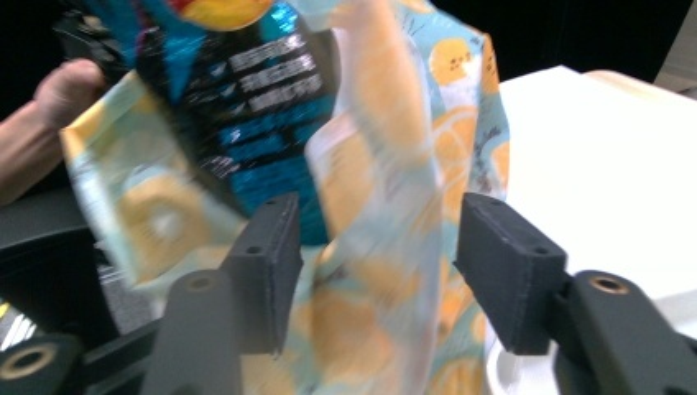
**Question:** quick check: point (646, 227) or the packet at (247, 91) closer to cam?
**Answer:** the packet at (247, 91)

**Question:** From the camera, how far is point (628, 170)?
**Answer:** 336mm

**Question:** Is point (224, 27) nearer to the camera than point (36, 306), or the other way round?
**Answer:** point (224, 27)

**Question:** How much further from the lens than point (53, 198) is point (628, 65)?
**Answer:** 775mm

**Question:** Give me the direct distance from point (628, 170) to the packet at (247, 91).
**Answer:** 363mm

